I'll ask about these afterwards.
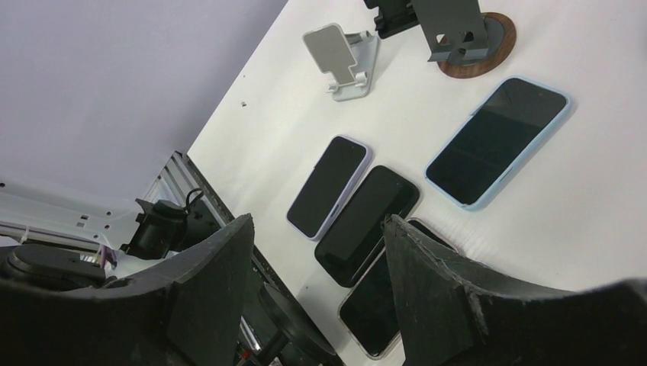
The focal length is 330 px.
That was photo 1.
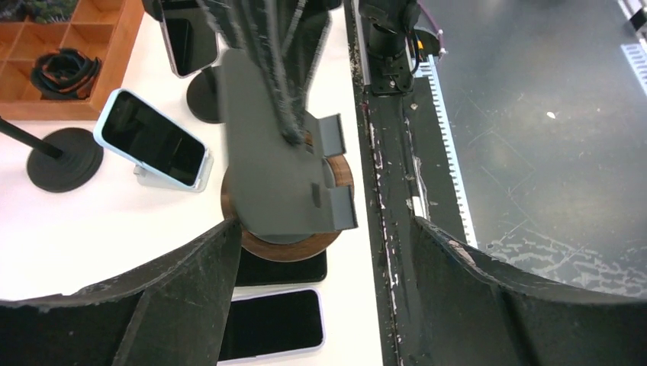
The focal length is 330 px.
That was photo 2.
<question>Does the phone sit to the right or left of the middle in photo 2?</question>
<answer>left</answer>
